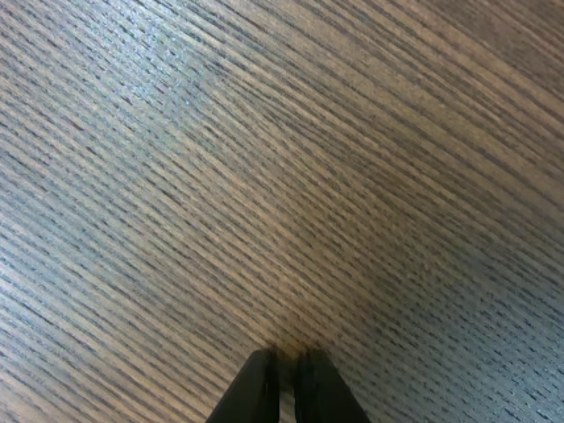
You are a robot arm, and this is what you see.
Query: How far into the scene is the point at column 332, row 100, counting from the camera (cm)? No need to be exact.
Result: 9
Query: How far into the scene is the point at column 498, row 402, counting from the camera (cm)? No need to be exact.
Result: 10
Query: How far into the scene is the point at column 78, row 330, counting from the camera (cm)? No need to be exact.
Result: 10
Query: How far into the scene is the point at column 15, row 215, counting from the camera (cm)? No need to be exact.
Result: 10
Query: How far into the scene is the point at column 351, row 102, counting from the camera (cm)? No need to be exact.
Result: 9
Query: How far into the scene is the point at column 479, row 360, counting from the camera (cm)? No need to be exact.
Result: 10
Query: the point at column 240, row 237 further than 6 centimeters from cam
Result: Yes
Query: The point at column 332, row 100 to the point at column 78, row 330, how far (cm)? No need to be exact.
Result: 8
